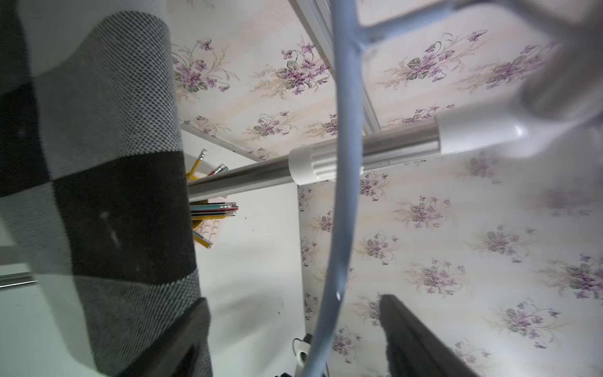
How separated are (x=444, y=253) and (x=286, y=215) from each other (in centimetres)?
57.9

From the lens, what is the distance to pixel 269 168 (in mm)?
176

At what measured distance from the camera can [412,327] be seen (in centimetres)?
7.3

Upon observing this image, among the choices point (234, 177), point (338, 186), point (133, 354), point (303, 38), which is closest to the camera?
point (338, 186)

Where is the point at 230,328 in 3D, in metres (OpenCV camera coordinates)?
(-0.168, 0.334, 0.528)

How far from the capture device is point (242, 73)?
1.329 ft

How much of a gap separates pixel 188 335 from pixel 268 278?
2.147 ft

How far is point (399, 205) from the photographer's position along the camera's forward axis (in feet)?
2.729

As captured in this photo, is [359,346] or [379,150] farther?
[359,346]

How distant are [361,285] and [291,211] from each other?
0.396 metres

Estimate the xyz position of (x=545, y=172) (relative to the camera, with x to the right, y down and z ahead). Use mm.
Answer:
(769, -40, 652)

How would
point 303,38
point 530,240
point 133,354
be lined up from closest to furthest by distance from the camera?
point 133,354
point 303,38
point 530,240

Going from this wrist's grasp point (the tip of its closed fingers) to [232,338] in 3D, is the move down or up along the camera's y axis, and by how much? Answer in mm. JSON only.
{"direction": "down", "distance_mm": 306}

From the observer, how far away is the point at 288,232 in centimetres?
83.1

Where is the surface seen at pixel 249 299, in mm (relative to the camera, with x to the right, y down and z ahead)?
(-136, 302, 600)

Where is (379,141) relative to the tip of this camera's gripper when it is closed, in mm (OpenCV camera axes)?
(52, -77, 39)

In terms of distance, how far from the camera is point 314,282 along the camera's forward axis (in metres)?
0.941

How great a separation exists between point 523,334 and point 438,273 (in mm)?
242

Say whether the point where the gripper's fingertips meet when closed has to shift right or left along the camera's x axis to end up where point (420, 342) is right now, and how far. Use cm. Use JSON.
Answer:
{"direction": "right", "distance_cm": 3.9}

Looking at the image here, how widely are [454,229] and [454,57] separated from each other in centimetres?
56.3

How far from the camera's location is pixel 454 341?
693 mm

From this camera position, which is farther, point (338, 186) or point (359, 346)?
point (359, 346)

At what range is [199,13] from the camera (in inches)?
11.71

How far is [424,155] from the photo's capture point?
0.418 ft

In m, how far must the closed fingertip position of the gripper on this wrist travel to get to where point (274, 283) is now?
0.672

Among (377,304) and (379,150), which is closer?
(379,150)

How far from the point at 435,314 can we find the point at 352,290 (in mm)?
289
